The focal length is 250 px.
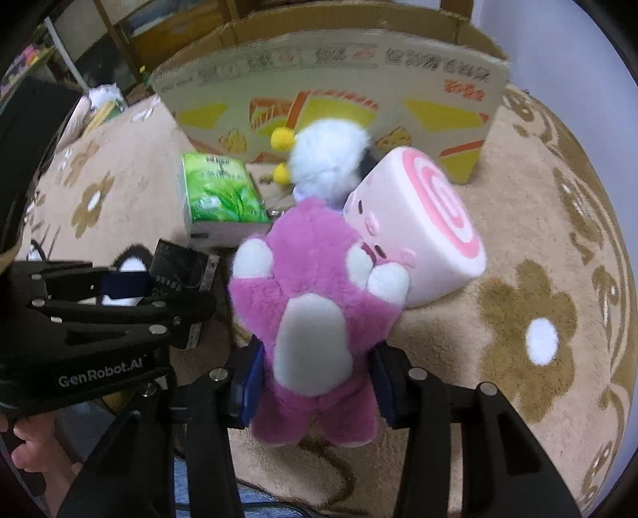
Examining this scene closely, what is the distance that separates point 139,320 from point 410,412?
107 mm

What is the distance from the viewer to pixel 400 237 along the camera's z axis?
0.090 m

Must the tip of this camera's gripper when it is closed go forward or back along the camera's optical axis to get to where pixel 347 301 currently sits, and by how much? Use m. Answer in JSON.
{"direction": "back", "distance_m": 0.035}

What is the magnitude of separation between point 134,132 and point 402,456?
0.533 m

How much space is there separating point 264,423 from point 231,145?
0.652 ft

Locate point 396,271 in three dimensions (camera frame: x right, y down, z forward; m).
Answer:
(0.031, 0.003, 0.096)

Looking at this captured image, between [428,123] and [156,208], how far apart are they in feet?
0.796

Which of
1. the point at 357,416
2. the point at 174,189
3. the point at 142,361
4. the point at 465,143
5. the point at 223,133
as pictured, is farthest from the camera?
the point at 174,189

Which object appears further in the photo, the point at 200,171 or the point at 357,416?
the point at 200,171

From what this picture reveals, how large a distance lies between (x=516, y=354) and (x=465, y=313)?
0.052 metres

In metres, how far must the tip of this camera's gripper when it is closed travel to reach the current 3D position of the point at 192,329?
0.079

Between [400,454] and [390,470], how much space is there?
0.045ft

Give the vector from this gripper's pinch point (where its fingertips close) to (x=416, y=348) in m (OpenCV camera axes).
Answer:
(0.057, 0.013, 0.002)

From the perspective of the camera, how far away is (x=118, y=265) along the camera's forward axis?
186 millimetres

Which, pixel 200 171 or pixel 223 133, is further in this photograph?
pixel 223 133

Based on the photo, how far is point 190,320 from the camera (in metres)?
0.123

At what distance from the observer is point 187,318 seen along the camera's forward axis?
0.118 meters

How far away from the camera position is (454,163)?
0.478ft

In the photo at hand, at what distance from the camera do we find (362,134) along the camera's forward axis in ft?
0.445

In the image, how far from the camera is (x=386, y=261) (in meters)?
0.099

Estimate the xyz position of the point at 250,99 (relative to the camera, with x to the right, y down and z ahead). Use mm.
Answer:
(-45, -110, 132)

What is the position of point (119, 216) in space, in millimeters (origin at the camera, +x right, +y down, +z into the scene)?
(-225, -54, 208)

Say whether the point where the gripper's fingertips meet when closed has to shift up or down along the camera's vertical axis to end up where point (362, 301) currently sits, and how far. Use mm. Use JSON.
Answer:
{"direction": "up", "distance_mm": 22}

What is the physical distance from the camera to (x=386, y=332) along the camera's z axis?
0.319 ft

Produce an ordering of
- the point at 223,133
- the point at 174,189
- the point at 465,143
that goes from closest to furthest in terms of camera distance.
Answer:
1. the point at 465,143
2. the point at 223,133
3. the point at 174,189

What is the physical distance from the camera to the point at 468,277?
8.6 cm

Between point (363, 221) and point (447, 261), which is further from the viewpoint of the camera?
point (363, 221)
